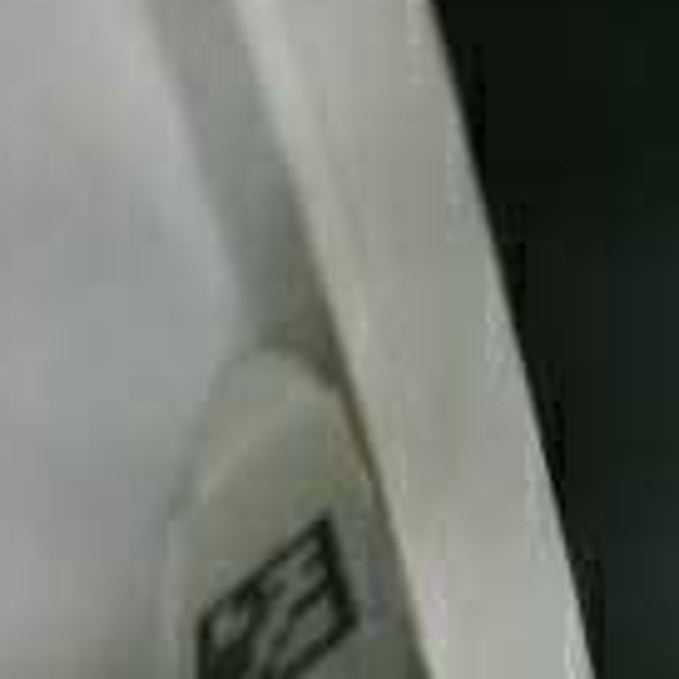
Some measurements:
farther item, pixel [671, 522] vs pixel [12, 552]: pixel [671, 522]
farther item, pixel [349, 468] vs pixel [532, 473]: pixel [532, 473]
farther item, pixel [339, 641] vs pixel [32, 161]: pixel [32, 161]
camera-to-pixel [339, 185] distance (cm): 13.0
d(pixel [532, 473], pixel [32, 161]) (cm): 9.9
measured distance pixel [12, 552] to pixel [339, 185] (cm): 8.1
